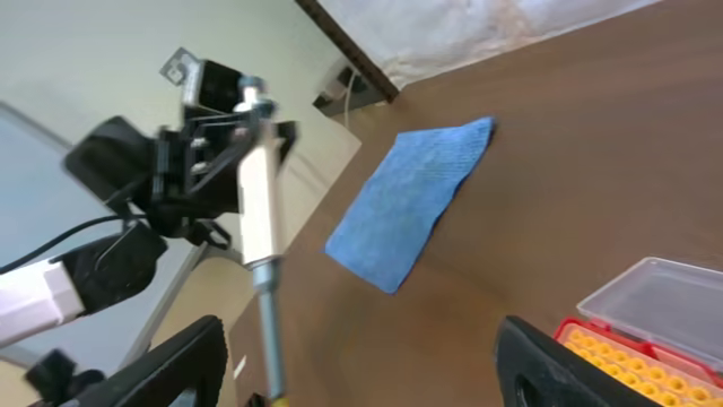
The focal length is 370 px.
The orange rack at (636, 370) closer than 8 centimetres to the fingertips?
no
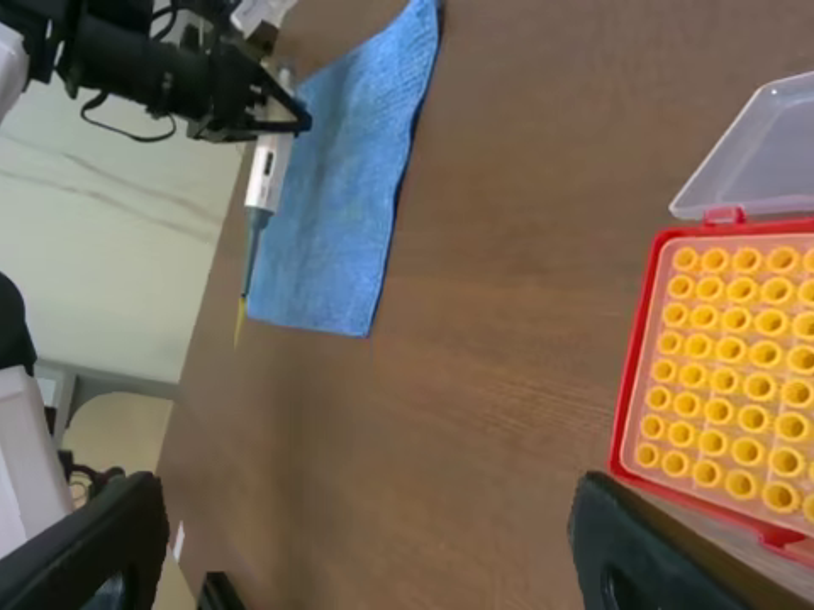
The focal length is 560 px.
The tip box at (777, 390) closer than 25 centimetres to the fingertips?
yes
